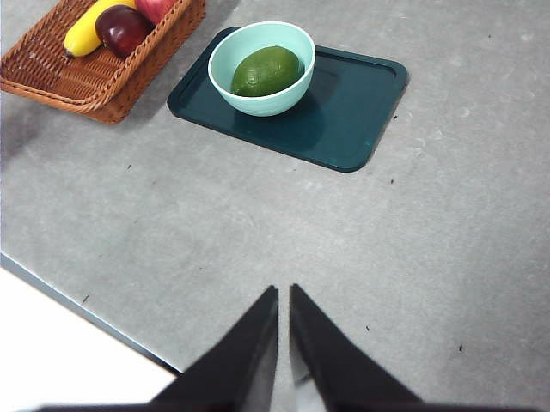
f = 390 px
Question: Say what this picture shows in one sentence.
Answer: A gripper's view of a grey tabletop with a bowl holding a green avocado-like object on a dark tray, next to a woven basket of fruit.

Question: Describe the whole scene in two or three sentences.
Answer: A grey, speckled tabletop is seen from above, with dark gripper fingers at the bottom edge. Near the top, a pale teal bowl with a green avocado-like object inside sits on a dark rectangular tray. In the top left corner, a brown woven basket holds a yellow banana-like object and some reddish round fruit.

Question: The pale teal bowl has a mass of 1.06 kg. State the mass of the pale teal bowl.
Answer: The pale teal bowl has a mass of 1.06 kg.

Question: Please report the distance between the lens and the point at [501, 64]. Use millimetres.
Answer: 453 mm

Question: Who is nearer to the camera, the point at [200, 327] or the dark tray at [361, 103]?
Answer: The point at [200, 327]

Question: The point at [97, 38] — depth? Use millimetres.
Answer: 532 mm

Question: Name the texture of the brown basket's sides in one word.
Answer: Woven

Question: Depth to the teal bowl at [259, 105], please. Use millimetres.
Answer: 414 mm

